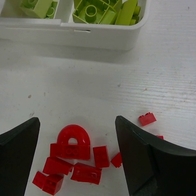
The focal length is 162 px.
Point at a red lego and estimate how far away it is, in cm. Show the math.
Location: (87, 174)
Edges: (73, 171), (100, 177)
Apparent span = sqrt((100 - 73)**2 + (177 - 171)**2) = 28 px
Real span ~ 3.2 cm
Depth = focal length * real span / apparent span = 162 * 3.2 / 28 = 18.5 cm
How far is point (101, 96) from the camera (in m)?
0.210
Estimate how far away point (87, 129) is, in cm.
20.7
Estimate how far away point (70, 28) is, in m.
0.175
